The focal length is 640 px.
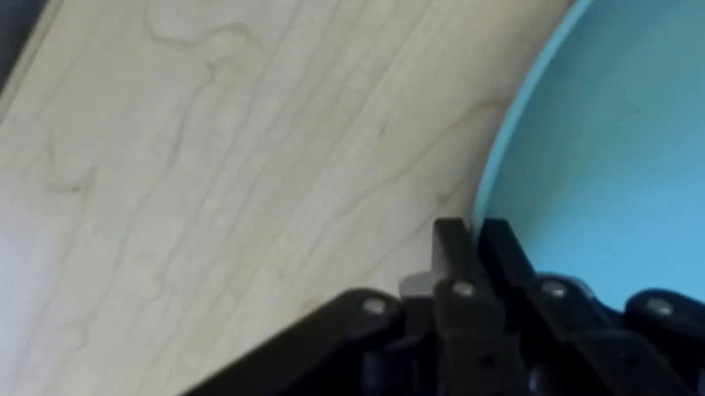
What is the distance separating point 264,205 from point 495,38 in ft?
0.244

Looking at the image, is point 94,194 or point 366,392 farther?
point 94,194

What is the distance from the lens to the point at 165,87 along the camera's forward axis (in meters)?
0.154

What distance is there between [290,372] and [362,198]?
0.257ft

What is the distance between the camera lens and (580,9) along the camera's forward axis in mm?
156

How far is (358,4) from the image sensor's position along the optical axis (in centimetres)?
15.5

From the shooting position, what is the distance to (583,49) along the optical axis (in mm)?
169

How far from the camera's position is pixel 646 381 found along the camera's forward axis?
9.3 cm

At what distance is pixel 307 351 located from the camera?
0.350 ft

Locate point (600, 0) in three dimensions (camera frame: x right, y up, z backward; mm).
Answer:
(63, 51, -163)

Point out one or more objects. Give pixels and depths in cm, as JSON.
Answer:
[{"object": "plate", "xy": [697, 112], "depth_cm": 18.2}]

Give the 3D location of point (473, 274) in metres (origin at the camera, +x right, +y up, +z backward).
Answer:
(0.026, -0.016, -0.137)

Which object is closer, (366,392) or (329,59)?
(366,392)

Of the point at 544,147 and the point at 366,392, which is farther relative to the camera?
the point at 544,147

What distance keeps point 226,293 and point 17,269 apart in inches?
2.08

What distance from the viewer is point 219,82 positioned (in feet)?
0.511

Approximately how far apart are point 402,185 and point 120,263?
7.8cm

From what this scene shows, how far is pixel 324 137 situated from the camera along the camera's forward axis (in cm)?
16.6
